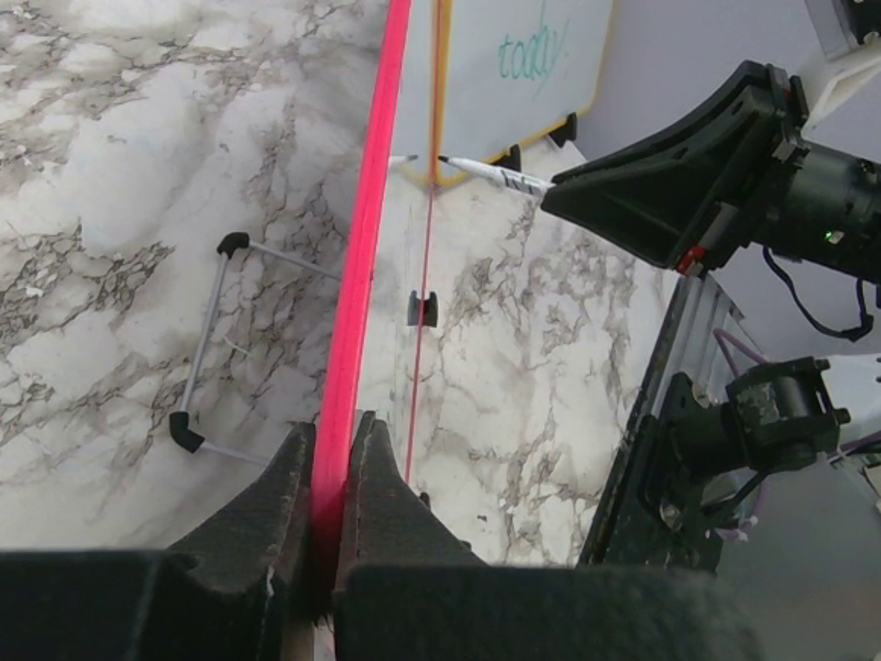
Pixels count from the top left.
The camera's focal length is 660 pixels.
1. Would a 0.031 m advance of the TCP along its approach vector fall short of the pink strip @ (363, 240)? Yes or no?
no
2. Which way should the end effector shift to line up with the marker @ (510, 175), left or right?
Easy: right.
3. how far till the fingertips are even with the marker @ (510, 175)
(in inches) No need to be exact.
10 in or so.
